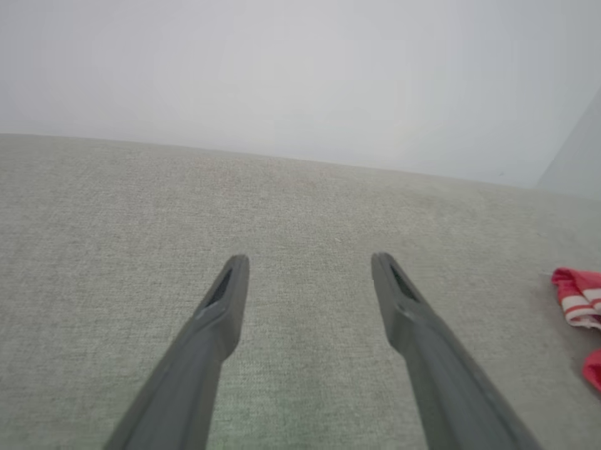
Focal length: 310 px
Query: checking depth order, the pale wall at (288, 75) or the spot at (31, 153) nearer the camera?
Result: The spot at (31, 153)
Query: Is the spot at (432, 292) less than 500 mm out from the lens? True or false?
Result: True
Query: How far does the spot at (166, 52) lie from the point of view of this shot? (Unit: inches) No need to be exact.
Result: Roughly 17 in
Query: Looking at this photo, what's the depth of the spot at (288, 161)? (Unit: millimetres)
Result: Roughly 358 mm
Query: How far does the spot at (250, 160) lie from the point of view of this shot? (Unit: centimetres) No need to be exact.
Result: Roughly 35 cm
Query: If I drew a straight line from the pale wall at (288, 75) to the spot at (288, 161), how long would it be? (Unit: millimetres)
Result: Roughly 188 mm
